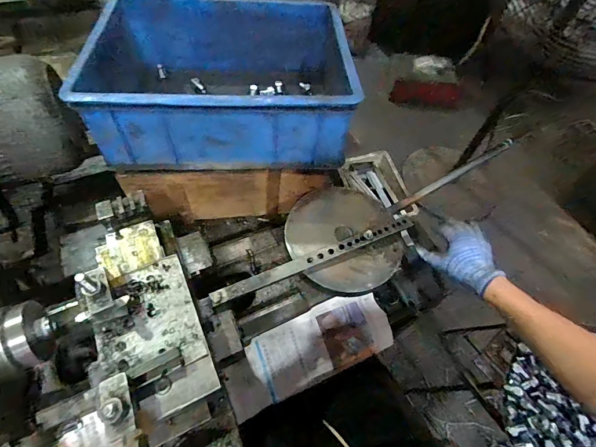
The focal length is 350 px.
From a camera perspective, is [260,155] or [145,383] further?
[260,155]

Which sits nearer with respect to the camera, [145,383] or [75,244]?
[145,383]

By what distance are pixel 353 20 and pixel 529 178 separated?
5.249ft

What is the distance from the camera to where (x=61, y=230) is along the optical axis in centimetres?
70.0

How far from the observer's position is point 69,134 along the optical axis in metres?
0.554

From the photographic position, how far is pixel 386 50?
2402mm

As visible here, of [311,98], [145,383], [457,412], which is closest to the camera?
[145,383]

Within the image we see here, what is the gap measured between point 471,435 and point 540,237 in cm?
112.9

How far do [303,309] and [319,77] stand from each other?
1.503 feet

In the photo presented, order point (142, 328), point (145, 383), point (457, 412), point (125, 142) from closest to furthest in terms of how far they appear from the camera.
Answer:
point (145, 383), point (142, 328), point (125, 142), point (457, 412)

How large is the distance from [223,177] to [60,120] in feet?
0.864

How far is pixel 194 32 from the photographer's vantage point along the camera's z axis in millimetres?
647

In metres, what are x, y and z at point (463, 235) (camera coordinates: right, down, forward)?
(0.283, 0.018, 0.599)

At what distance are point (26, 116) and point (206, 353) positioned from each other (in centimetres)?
43.0

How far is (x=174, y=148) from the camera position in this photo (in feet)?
1.759

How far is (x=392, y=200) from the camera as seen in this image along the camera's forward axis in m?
0.740

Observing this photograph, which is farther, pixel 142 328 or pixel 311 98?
pixel 311 98

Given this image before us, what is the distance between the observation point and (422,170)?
184.1 cm

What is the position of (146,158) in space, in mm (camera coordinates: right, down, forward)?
(-237, -103, 546)

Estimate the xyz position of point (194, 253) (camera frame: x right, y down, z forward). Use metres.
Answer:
(-0.156, 0.044, 0.532)

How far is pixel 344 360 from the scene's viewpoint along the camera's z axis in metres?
0.600

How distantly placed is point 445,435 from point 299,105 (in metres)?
0.678

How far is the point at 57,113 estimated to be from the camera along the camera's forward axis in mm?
535
